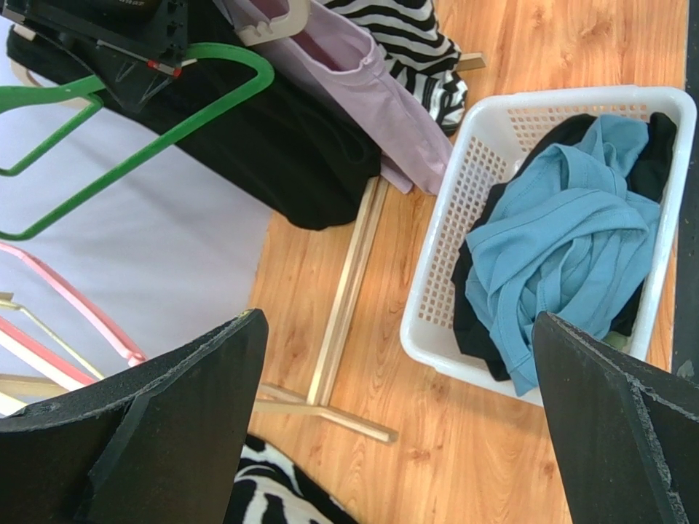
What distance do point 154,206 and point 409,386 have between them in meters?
0.49

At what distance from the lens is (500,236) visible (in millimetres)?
450

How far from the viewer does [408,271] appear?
0.72 m

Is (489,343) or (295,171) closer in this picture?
(489,343)

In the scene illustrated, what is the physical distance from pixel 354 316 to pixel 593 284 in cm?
41.0

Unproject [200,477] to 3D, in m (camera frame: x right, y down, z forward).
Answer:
(-0.032, 0.047, 0.105)

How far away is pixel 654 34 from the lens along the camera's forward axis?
0.59 metres

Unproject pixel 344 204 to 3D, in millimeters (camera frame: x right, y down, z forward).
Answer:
(-6, -90, 751)

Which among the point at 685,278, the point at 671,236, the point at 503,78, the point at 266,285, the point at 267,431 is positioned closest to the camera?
the point at 671,236

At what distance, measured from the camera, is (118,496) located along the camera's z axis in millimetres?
77

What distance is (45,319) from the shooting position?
67.9 cm

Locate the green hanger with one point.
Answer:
(132, 167)

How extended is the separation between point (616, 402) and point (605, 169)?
1.379 feet

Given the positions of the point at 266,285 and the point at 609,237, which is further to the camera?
the point at 266,285

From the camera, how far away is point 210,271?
0.86m

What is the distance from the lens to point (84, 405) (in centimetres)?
8.1

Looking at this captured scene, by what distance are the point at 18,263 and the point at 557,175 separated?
0.67 metres

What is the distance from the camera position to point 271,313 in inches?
34.48
